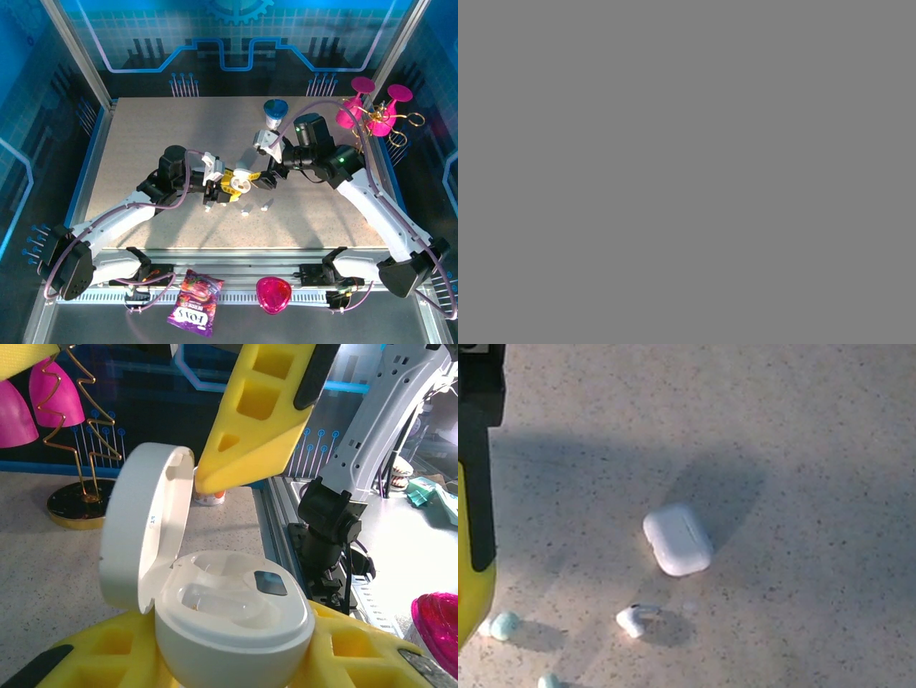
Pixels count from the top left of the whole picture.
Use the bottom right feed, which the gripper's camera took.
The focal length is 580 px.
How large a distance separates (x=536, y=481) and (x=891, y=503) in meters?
0.316

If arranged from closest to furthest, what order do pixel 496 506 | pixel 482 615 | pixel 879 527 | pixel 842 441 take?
pixel 482 615
pixel 496 506
pixel 879 527
pixel 842 441

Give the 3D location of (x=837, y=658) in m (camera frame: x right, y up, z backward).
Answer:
(0.113, -0.108, -0.445)

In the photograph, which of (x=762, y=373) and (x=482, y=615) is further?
(x=762, y=373)

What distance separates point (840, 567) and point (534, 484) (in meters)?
0.263

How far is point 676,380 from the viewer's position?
0.573 m

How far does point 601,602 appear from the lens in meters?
0.428

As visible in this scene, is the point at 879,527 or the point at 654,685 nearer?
the point at 654,685

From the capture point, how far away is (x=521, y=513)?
455 mm

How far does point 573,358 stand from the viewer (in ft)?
1.842

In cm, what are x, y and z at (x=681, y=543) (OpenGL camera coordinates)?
(-0.5, -2.1, -44.8)

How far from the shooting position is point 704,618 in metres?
0.439

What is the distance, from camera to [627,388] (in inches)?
21.81

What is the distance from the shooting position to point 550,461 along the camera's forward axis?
1.602 feet

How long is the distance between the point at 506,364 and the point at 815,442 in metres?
0.301

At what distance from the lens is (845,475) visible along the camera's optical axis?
0.550m

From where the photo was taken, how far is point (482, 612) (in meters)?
0.132

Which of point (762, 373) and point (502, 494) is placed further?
point (762, 373)

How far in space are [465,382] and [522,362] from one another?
0.418 meters

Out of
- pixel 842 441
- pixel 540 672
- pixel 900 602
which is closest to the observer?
pixel 540 672

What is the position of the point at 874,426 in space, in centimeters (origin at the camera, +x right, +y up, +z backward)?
(18.3, 8.7, -59.3)

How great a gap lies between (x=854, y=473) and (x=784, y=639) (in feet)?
0.620

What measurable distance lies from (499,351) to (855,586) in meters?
0.393
